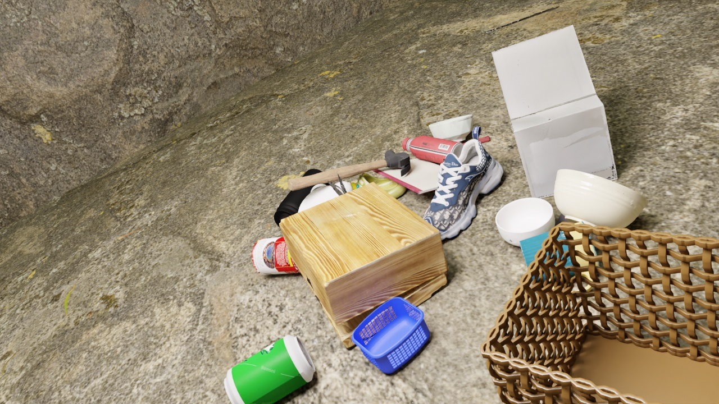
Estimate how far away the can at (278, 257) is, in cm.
118.5
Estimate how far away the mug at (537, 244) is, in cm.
84.0
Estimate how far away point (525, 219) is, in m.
0.933
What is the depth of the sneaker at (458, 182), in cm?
109.4
